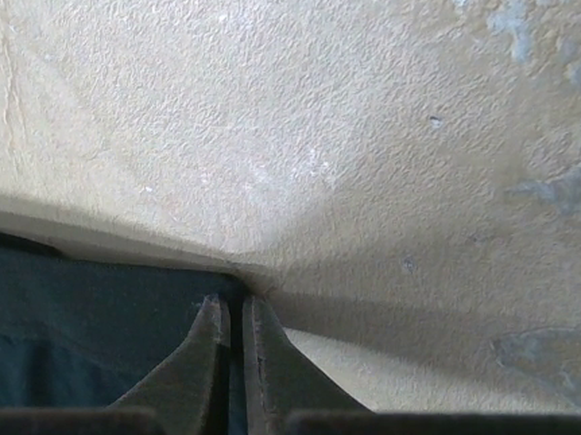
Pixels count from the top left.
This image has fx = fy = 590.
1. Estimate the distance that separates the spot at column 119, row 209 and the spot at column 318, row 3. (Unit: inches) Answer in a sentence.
I'd say 3.2 inches.
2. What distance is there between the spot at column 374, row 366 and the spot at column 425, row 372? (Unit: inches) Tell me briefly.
roughly 0.5 inches
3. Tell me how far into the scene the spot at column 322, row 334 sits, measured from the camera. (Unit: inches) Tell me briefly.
Looks like 5.7 inches.
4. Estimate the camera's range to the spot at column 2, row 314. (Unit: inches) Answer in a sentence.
That's 7.9 inches.
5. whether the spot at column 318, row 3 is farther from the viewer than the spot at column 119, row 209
Nope.
